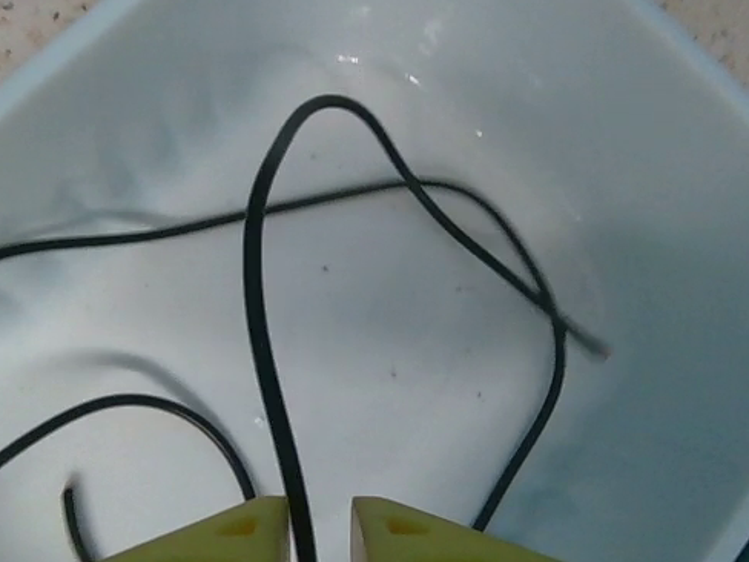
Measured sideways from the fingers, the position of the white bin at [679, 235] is 0.093 m right.
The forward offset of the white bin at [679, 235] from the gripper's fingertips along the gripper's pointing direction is 0.078 m.
